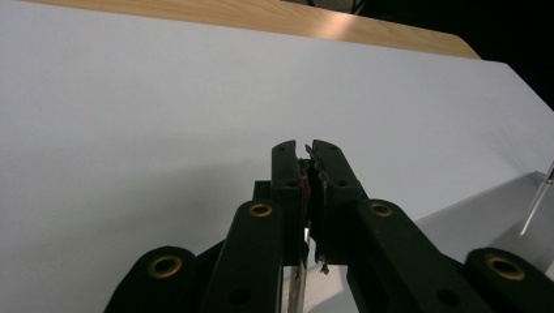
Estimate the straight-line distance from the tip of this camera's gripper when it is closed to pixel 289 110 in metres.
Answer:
0.09

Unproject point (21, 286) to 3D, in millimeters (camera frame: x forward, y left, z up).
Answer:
(93, 84, -43)

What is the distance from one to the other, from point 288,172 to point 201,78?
0.12 meters

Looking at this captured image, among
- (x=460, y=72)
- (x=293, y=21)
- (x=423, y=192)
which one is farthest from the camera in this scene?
(x=460, y=72)

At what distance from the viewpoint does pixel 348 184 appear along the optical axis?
8.1 cm

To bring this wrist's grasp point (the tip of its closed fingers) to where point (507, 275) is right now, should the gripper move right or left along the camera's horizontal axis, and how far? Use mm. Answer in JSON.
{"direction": "right", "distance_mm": 34}

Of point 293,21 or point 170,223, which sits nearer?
point 170,223

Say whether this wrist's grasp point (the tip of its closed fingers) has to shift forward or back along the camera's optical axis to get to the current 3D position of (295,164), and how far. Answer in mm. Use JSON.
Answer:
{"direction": "back", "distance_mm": 21}

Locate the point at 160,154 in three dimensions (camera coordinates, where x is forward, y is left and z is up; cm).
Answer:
(13.8, 5.7, 0.1)

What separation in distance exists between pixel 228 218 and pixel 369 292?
0.08 meters

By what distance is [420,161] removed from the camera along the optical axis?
0.22 meters

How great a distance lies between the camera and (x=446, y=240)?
0.19 meters

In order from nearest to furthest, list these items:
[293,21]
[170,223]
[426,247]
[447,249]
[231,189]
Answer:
[426,247]
[170,223]
[231,189]
[447,249]
[293,21]

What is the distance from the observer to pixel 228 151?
6.08 inches

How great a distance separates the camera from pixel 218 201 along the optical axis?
137mm

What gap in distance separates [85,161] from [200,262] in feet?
0.30

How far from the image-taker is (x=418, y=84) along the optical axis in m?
0.30

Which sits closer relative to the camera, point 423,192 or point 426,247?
point 426,247

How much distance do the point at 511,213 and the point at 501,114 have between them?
0.17 metres

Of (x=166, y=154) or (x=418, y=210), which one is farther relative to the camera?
(x=418, y=210)

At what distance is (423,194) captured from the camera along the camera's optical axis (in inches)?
7.96

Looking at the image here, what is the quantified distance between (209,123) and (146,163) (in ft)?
0.14

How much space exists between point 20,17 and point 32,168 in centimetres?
9.3

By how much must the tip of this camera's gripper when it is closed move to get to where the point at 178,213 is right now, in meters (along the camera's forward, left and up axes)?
(0.013, 0.054, -0.018)

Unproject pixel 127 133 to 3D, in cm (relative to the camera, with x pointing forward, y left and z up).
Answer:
(13.7, 7.3, 1.1)

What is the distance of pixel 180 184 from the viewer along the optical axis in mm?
134

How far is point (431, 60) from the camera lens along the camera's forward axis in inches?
13.81
